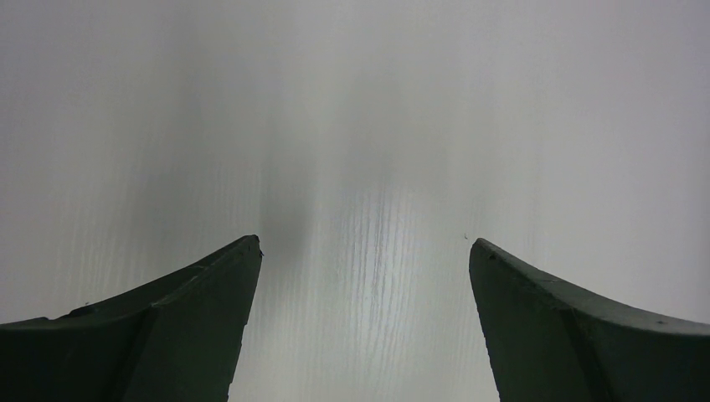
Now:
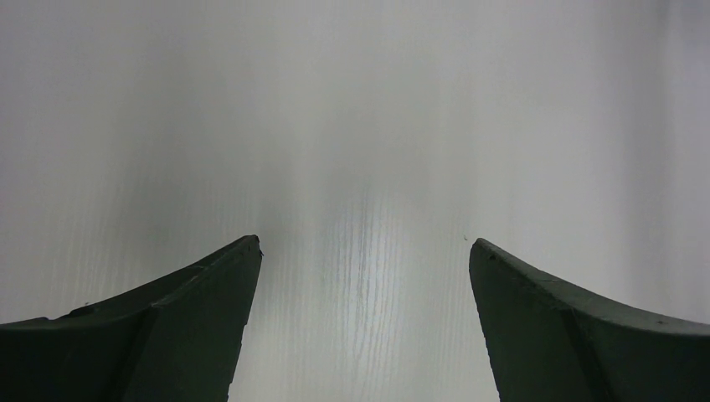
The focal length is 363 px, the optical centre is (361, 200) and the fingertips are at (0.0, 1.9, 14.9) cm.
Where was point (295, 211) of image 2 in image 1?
[307, 205]
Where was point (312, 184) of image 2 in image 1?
[326, 176]
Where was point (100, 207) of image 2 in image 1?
[105, 197]
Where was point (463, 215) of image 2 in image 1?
[483, 212]
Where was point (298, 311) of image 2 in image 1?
[309, 308]
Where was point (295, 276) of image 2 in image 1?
[307, 273]
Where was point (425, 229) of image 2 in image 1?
[444, 225]
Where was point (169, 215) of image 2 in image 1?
[177, 207]
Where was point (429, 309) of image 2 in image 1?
[447, 307]
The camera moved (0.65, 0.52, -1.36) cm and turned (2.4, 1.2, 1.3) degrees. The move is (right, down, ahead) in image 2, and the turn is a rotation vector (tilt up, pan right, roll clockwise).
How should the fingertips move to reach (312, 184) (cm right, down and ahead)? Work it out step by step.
Same point in image 1: (326, 176)
Lens distortion: small
Without the rotation = (326, 176) rotated by (-2.4, -1.2, -1.3) degrees = (318, 192)
Parallax in y = 192 - 184 = 8 px, too small to triangulate
Depth ~ 24.6 cm
Right of the camera = (x - centre x) * depth / focal length = (312 - 361) * 24.6 / 363 = -3.3 cm
Down from the camera = (y - centre y) * depth / focal length = (184 - 200) * 24.6 / 363 = -1.1 cm
Offset = (right, down, depth) - fingertips = (-3.3, -1.1, 24.6) - (0.0, 1.9, 14.9) = (-3.3, -3.0, 9.7) cm
If I closed now, would that point be between the fingertips? no
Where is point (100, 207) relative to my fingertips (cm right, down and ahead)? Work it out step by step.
Same point in image 1: (105, 197)
Lens distortion: small
Without the rotation = (105, 197) rotated by (-2.4, -1.2, -1.3) degrees = (93, 218)
Parallax in y = 218 - 207 = 11 px
Pixels from centre = 218 - 200 = 18 px
Depth = (focal length * move down - pixels from centre * move ahead) / parallax = (363 * 0.52 - 18 * (-1.36)) / 11 = (188.76 - (-24.48)) / 11 = 213.24 / 11 = 19.4 cm
Right of the camera ~ -14.1 cm
Down from the camera ~ 0.3 cm
Offset = (right, down, depth) - fingertips = (-14.1, 0.3, 19.4) - (0.0, 1.9, 14.9) = (-14.1, -1.6, 4.5) cm
If I closed now, would that point be between the fingertips? no
